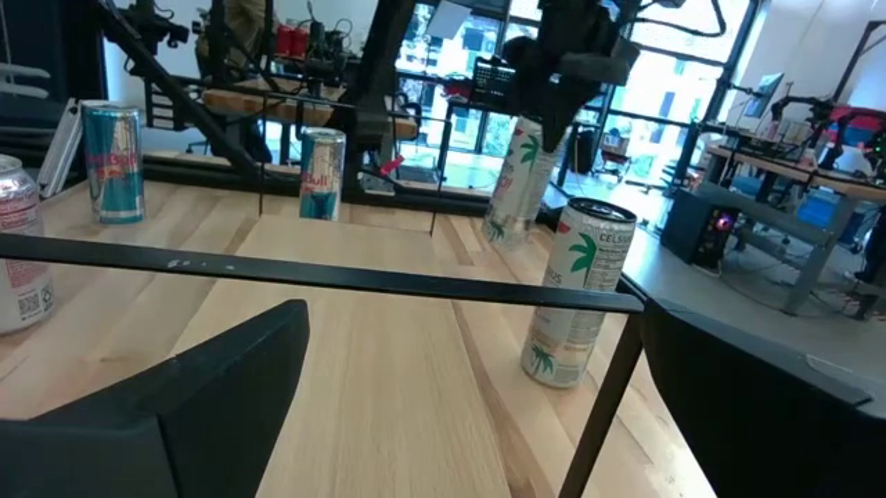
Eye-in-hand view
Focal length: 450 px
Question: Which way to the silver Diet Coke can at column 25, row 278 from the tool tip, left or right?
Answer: left

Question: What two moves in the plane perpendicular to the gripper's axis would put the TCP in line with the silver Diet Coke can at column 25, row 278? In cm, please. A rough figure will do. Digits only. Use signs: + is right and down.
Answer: [-32, 8]

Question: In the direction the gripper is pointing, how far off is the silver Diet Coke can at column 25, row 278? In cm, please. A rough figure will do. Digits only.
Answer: 21

